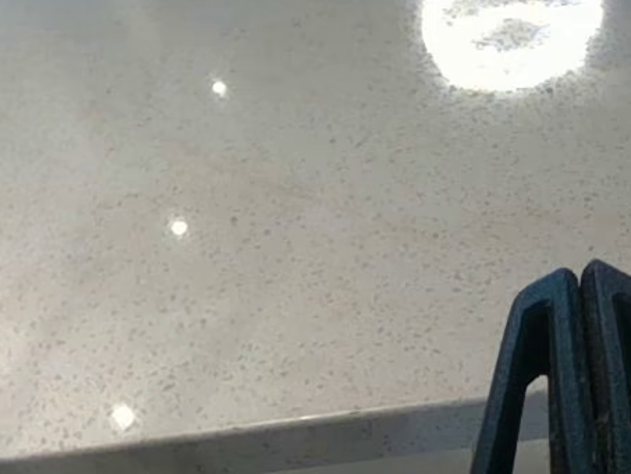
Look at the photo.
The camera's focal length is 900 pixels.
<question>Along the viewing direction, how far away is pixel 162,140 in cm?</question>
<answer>59.3</answer>
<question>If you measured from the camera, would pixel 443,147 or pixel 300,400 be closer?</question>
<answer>pixel 300,400</answer>
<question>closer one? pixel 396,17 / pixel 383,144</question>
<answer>pixel 383,144</answer>
